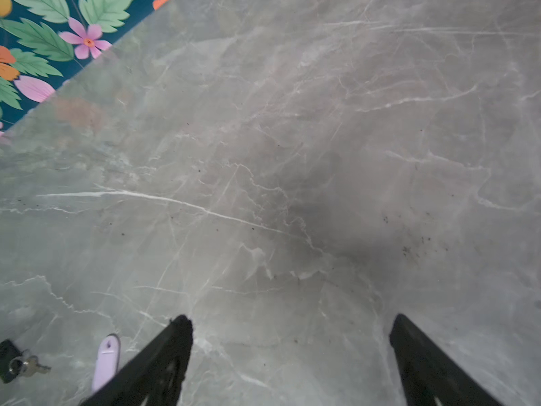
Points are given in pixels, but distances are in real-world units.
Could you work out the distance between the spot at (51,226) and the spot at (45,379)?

About 14.9 centimeters, straight-line.

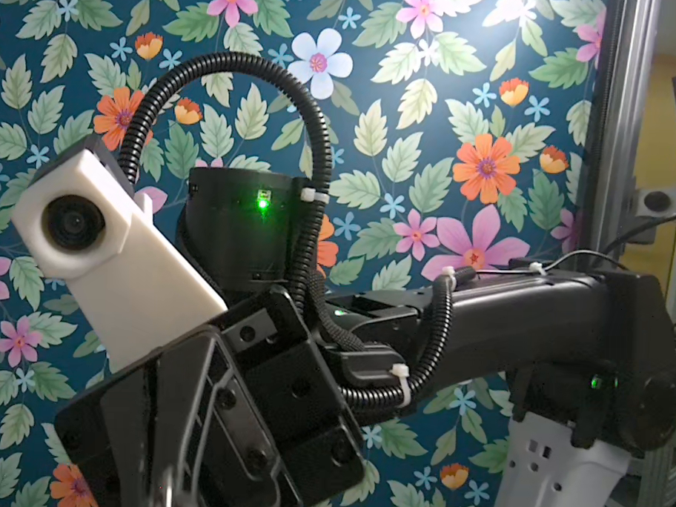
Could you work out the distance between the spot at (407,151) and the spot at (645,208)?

About 29.5 centimeters, straight-line.

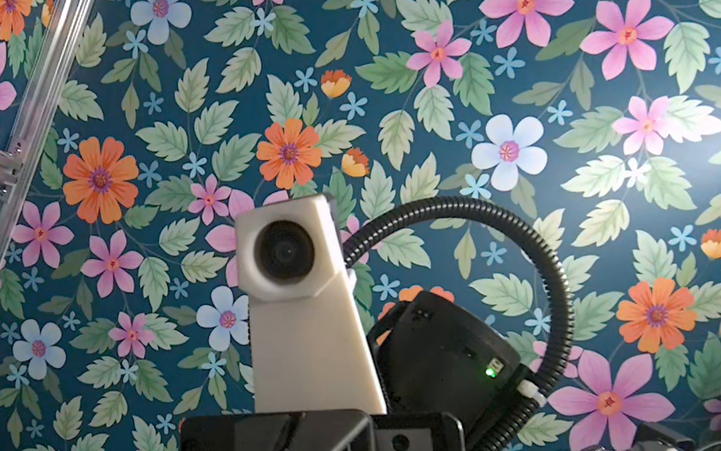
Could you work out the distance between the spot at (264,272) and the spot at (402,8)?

About 63.8 centimeters, straight-line.

